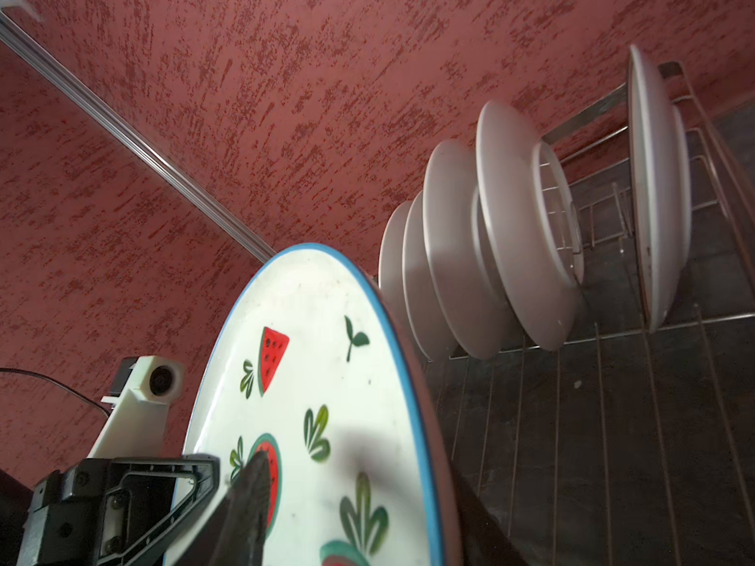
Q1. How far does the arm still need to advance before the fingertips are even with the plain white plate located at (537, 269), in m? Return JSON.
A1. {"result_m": 0.141}

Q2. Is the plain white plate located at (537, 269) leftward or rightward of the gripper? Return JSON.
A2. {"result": "right"}

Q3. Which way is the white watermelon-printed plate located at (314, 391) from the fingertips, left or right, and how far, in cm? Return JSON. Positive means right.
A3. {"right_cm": -1.2}

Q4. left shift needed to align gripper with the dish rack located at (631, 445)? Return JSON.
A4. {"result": false}

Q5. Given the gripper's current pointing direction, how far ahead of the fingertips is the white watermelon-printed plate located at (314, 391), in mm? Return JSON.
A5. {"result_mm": 38}

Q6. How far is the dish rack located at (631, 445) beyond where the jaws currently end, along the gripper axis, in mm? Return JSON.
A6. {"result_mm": 99}

